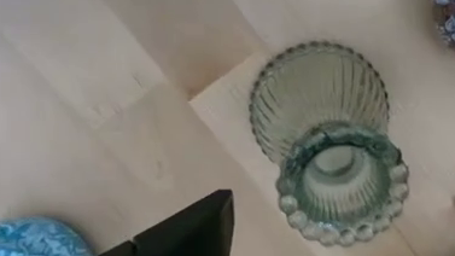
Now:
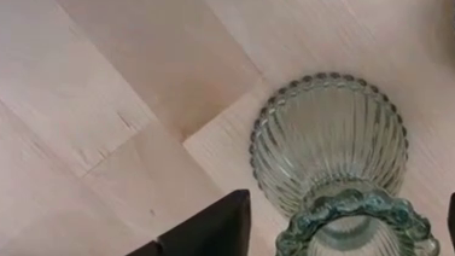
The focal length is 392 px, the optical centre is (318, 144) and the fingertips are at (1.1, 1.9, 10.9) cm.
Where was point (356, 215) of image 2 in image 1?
[344, 145]
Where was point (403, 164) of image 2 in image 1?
[384, 123]
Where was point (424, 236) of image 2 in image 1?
[396, 161]
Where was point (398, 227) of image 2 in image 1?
[378, 156]
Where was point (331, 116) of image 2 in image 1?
[322, 78]
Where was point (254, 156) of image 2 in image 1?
[253, 113]
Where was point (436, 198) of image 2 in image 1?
[414, 159]
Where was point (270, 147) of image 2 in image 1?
[270, 103]
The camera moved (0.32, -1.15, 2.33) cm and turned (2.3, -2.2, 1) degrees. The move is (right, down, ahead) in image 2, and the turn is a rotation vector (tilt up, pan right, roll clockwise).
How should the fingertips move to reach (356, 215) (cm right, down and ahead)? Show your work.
In image 1: (344, 145)
Lens distortion: small
Corrected for the turn = (344, 145) rotated by (-2.3, 2.2, -1) degrees = (359, 160)
Parallax in y = 160 - 215 = -55 px
Pixels from centre = 160 - 144 = 16 px
Depth = (focal length · move down - pixels from centre · move ahead) / parallax = (392 · (-1.15) - 16 · 2.33) / (-55) = (-450.8 - 37.28) / (-55) = -488.08 / (-55) = 8.9 cm
Right of the camera = (x - centre x) · depth / focal length = (356 - 318) · 8.9 / 392 = 0.9 cm
Down from the camera = (y - centre y) · depth / focal length = (215 - 144) · 8.9 / 392 = 1.6 cm
Offset = (right, down, depth) - fingertips = (0.9, 1.6, 8.9) - (1.1, 1.9, 10.9) = (-0.2, -0.3, -2.0) cm
If I closed now, would that point be between the fingertips? yes
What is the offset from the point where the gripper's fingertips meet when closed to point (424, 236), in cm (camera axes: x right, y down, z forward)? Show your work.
In image 1: (396, 161)
Lens distortion: small
Corrected for the turn = (396, 161) rotated by (-2.3, 2.2, -1) degrees = (412, 176)
Parallax in y = 176 - 236 = -60 px
Pixels from centre = 176 - 144 = 32 px
Depth = (focal length · move down - pixels from centre · move ahead) / parallax = (392 · (-1.15) - 32 · 2.33) / (-60) = (-450.8 - 74.56) / (-60) = -525.36 / (-60) = 8.8 cm
Right of the camera = (x - centre x) · depth / focal length = (424 - 318) · 8.8 / 392 = 2.4 cm
Down from the camera = (y - centre y) · depth / focal length = (236 - 144) · 8.8 / 392 = 2.1 cm
Offset = (right, down, depth) - fingertips = (2.4, 2.1, 8.8) - (1.1, 1.9, 10.9) = (1.3, 0.2, -2.1) cm
If I closed now, would that point be between the fingertips? yes
